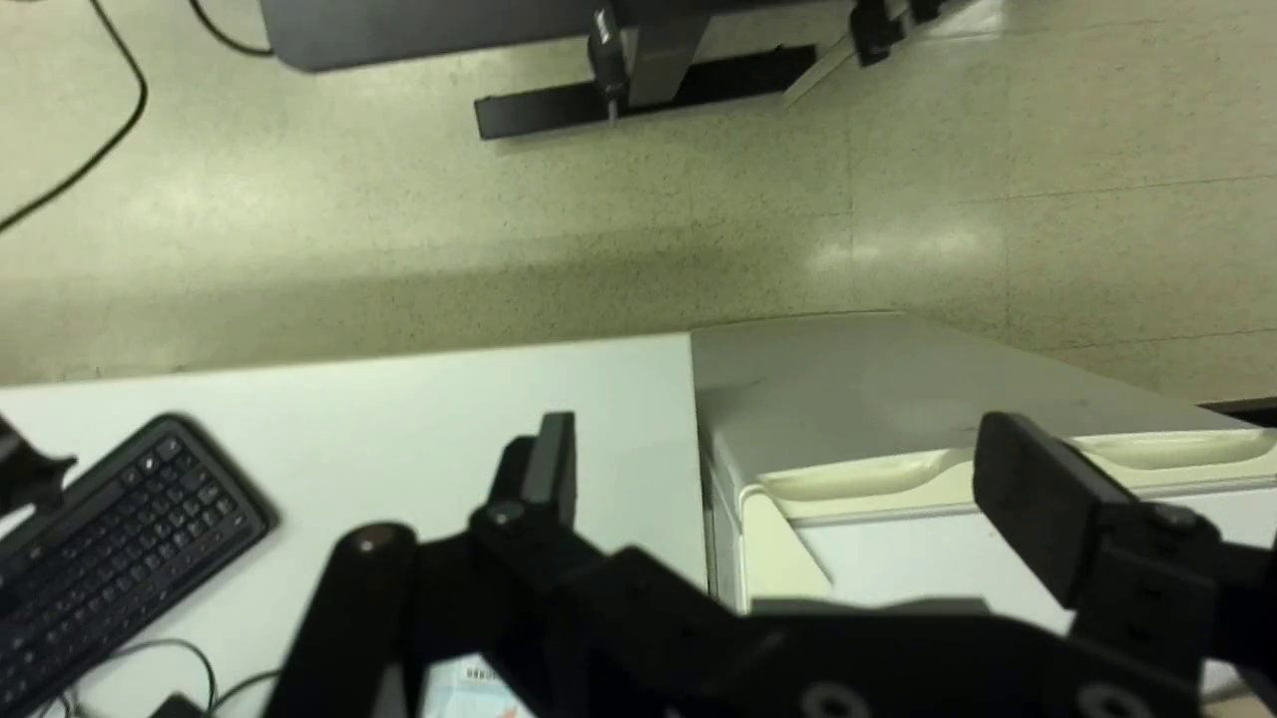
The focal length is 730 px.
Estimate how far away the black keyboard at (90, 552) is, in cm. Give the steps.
Physical span ~ 14.3 cm
Edges: (57, 509), (148, 627)
Span in pixels = sqrt((148 - 57)**2 + (627 - 509)**2) = 149 px
Distance = focal length * physical span / span in pixels = 730 * 14.3 / 149 = 70.1 cm
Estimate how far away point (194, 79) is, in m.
1.357
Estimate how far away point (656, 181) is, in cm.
138.6
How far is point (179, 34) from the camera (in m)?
1.344
